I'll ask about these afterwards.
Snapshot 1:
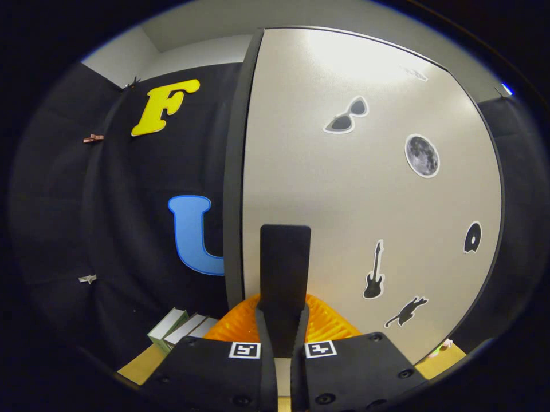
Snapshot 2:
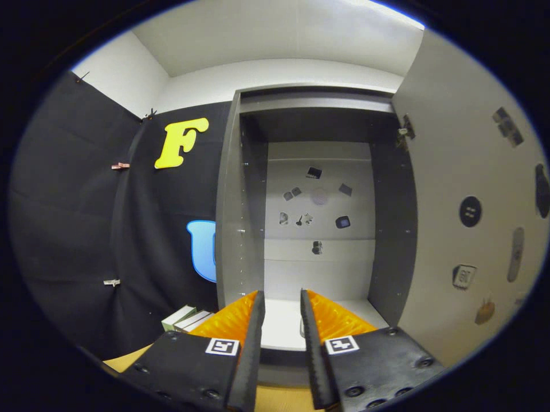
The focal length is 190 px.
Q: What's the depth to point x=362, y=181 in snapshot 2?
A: roughly 577 millimetres
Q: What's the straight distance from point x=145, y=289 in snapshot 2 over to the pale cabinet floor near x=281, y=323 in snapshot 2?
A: roughly 814 millimetres
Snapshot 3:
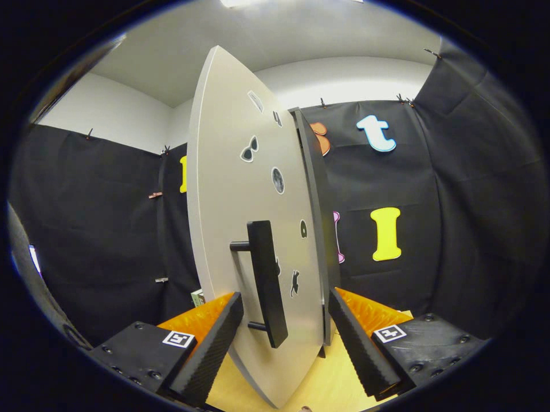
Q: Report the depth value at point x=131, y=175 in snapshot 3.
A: roughly 1086 millimetres
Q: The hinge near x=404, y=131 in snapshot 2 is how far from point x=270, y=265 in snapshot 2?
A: roughly 563 millimetres
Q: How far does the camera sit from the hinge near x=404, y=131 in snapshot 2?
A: roughly 291 millimetres
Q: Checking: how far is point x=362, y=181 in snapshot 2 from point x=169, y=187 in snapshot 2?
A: roughly 876 millimetres
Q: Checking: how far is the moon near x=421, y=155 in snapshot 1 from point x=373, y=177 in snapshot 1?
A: roughly 66 millimetres
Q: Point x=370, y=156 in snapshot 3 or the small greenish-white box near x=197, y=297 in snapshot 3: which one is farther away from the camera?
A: point x=370, y=156 in snapshot 3
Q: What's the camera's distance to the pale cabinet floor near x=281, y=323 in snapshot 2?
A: roughly 394 millimetres
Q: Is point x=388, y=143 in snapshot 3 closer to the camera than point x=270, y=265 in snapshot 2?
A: nope
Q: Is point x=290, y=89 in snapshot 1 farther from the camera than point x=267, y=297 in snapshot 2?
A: nope
